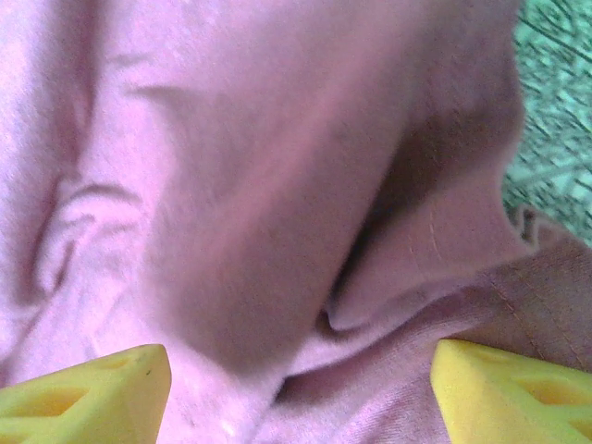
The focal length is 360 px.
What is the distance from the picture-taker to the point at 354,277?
0.297ft

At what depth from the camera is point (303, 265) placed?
0.092 m

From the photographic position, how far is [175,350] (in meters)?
0.108

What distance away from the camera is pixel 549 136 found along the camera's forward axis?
0.080 metres

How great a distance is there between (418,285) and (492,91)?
0.155 feet

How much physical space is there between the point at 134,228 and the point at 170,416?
0.066m

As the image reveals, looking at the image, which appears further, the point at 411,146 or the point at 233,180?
the point at 233,180

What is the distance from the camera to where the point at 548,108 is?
0.080 meters

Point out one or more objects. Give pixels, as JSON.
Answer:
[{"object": "maroon t-shirt", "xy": [277, 185]}]

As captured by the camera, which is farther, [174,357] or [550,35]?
[174,357]

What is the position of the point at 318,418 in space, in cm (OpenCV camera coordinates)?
(0.6, 5.5, 10.0)

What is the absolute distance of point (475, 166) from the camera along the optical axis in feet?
0.263

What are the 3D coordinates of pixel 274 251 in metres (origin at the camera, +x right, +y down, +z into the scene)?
(-0.006, 0.008, 0.093)

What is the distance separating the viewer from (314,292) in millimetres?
92

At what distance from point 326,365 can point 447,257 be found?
0.044m

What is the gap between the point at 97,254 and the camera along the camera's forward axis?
143 millimetres
